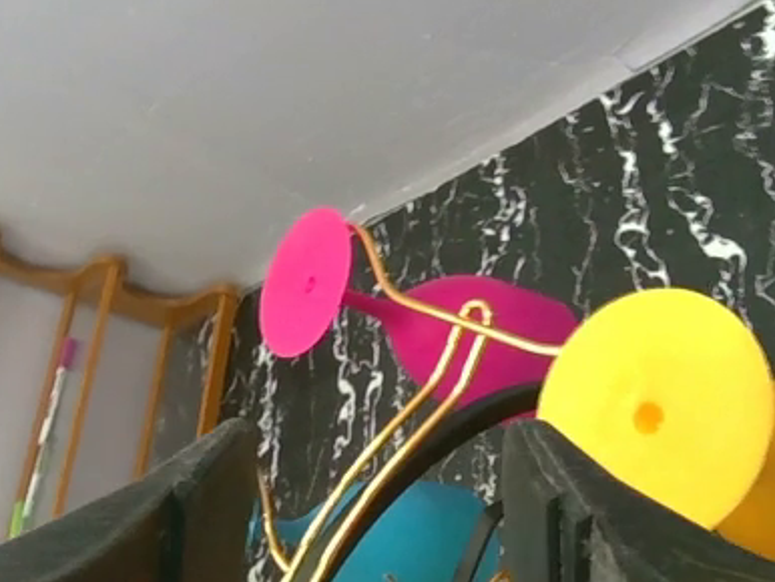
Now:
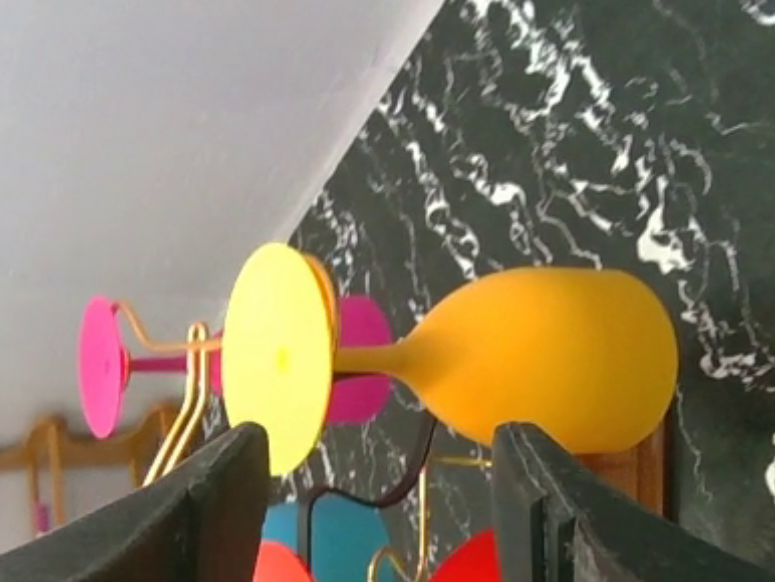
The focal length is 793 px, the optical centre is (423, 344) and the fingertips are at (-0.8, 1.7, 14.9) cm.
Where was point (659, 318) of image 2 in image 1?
out of view
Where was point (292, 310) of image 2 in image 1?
[682, 365]
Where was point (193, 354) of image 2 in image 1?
[462, 331]
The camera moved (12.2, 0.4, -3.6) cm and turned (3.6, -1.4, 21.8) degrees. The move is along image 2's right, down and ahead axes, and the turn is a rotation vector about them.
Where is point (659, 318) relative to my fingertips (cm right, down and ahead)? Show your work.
In image 1: out of view, so can't triangulate
Estimated depth ≈ 32.7 cm
Right of the camera = (x - centre x) * depth / focal length = (659 - 423) * 32.7 / 793 = 9.7 cm
Down from the camera = (y - centre y) * depth / focal length = (318 - 344) * 32.7 / 793 = -1.1 cm
From the fingertips = (right, down, depth) - fingertips = (9.7, -1.1, 32.7) - (-0.8, 1.7, 14.9) = (10.5, -2.8, 17.8) cm
Between the fingers? no
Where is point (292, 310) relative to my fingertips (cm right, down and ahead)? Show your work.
In image 1: (682, 365)
Lens distortion: small
Without the rotation = (682, 365) rotated by (-3.6, 1.4, -21.8) degrees = (702, 312)
Shift in x = 702 - 292 = 410 px
Pixels from centre = 702 - 423 = 279 px
Depth = (focal length * move right - pixels from centre * move ahead) / shift = (793 * 12.2 - 279 * (-3.6)) / 410 = (9674.6 - (-1004.4)) / 410 = 10679 / 410 = 26.0 cm
Right of the camera = (x - centre x) * depth / focal length = (292 - 423) * 26.0 / 793 = -4.3 cm
Down from the camera = (y - centre y) * depth / focal length = (310 - 344) * 26.0 / 793 = -1.1 cm
From the fingertips = (right, down, depth) - fingertips = (-4.3, -1.1, 26.0) - (-0.8, 1.7, 14.9) = (-3.5, -2.8, 11.1) cm
Between the fingers? no
